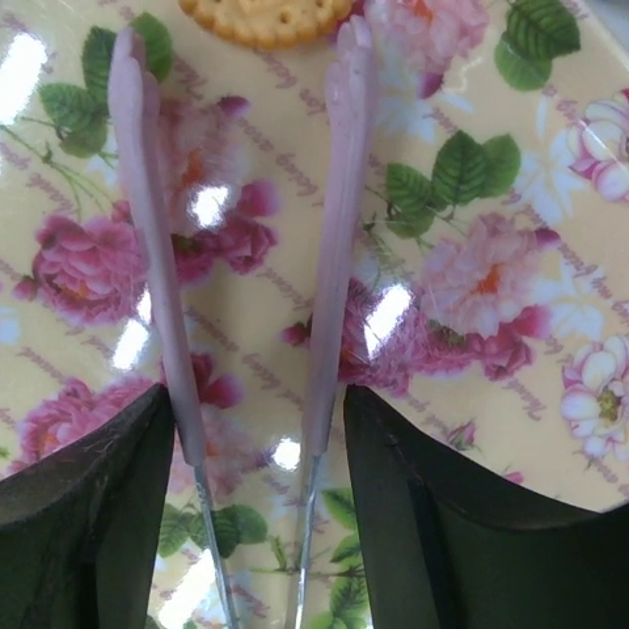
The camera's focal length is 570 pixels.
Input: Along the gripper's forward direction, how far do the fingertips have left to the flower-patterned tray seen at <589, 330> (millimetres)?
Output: 15 mm along the approach axis.
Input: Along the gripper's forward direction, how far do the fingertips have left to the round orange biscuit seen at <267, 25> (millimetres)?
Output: 48 mm along the approach axis.
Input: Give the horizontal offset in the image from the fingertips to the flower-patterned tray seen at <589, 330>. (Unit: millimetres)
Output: 88 mm to the right.
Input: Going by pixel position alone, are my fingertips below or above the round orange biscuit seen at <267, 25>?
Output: In the image, the fingertips are below the round orange biscuit seen at <267, 25>.
